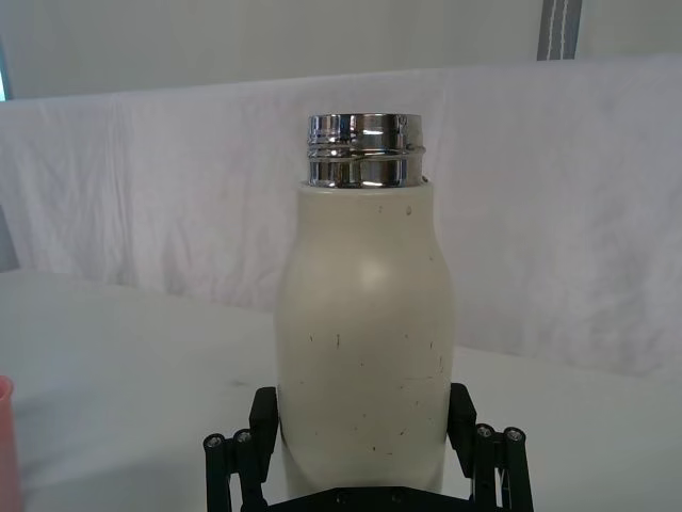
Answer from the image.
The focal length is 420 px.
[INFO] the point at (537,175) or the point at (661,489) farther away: The point at (537,175).
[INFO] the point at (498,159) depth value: 0.462 m.
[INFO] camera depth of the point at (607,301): 0.450 m.
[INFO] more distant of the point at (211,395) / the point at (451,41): The point at (451,41).
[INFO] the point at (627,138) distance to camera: 0.412 m.
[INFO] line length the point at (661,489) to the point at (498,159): 0.326 m.
